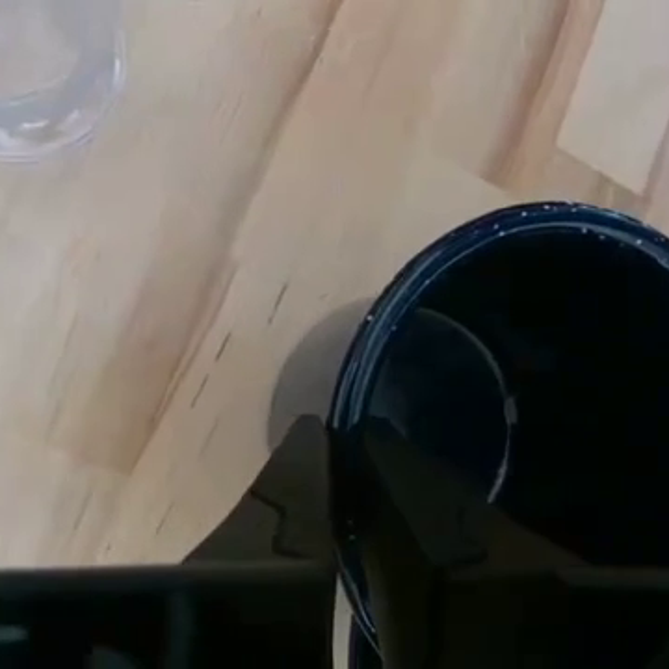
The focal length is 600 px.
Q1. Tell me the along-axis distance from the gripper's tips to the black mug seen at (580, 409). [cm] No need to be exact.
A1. The gripper's remaining advance to be level with the black mug seen at (580, 409) is 4 cm.

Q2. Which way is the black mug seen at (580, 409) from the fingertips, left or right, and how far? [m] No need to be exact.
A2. The horizontal offset in the image from the tool tip to the black mug seen at (580, 409) is 0.06 m right.

